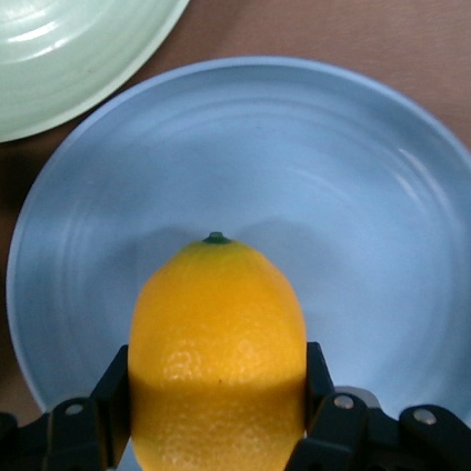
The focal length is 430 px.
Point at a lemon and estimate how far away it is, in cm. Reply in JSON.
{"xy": [217, 362], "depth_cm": 11.9}
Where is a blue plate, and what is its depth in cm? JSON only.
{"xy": [296, 157], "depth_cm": 16.5}
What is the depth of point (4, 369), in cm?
20.3
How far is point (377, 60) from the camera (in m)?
0.167
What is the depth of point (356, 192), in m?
0.168
